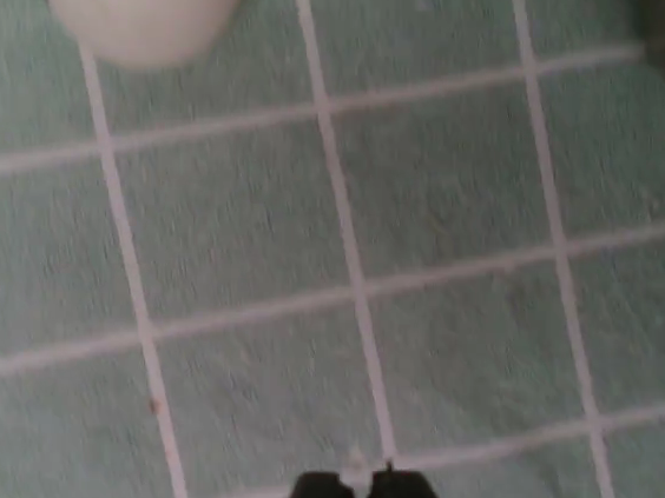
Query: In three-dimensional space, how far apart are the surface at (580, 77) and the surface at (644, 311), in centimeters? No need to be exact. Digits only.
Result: 6
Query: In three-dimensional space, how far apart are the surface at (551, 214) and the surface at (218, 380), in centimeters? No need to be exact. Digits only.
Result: 8
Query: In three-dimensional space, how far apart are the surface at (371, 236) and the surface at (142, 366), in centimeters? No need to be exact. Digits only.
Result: 6
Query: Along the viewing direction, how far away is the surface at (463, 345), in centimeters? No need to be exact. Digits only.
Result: 24
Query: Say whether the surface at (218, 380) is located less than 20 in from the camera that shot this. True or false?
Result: True
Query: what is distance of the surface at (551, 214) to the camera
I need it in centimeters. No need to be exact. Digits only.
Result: 24
